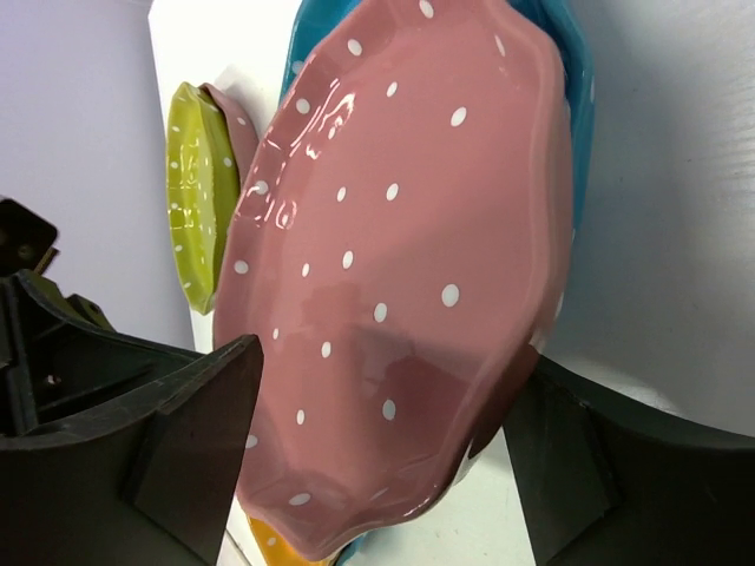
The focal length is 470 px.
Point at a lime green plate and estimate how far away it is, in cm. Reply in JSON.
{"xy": [192, 191], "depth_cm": 45.3}
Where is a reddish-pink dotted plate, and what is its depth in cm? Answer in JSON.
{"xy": [396, 260], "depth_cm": 16.2}
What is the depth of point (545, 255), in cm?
9.3
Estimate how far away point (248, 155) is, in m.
0.341
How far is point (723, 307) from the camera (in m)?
0.119
